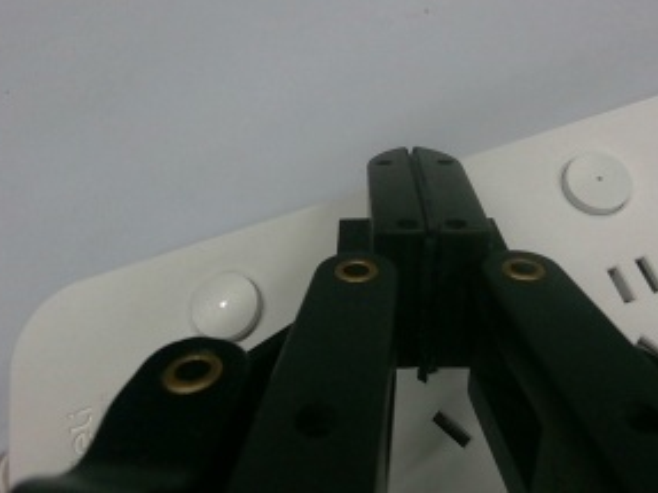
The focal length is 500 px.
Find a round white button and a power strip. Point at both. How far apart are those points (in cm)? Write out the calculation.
Round white button: pixel (225, 301), depth ≈ 10.5 cm
Power strip: pixel (629, 244), depth ≈ 10.7 cm
Gap in the image plane ≈ 8.7 cm
Depth gap = 10.7 - 10.5 = 0.2 cm
Straight-line distance = √(gap in the image plane² + depth gap²) = √(8.7² + 0.2²) = 8.7 cm
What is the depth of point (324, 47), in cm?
17.6
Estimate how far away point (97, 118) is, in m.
0.169
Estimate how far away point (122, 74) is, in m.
0.177
